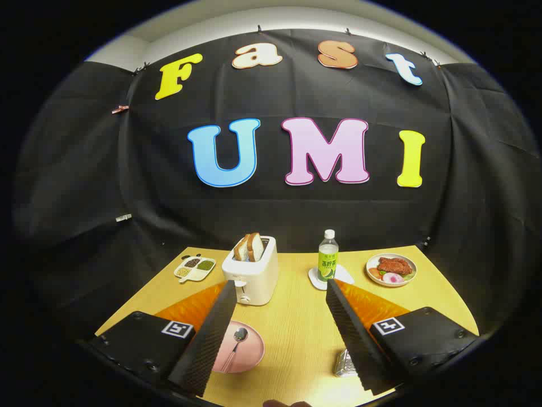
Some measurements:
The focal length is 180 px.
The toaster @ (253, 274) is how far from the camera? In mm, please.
The z-distance from the camera to the toaster @ (253, 274) is 445 mm.
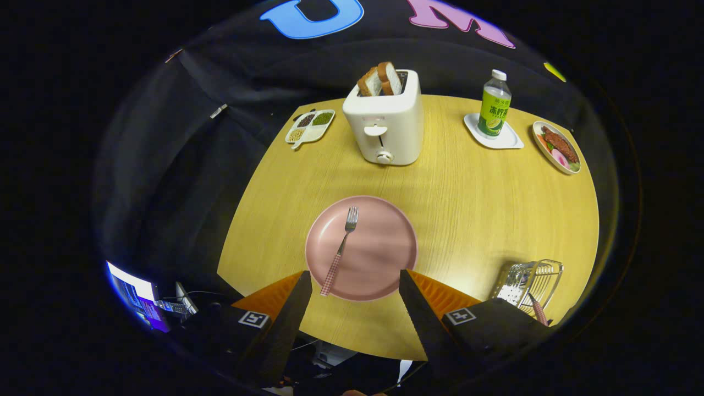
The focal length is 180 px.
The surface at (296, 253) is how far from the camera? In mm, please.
The z-distance from the camera to the surface at (296, 253) is 352 mm.
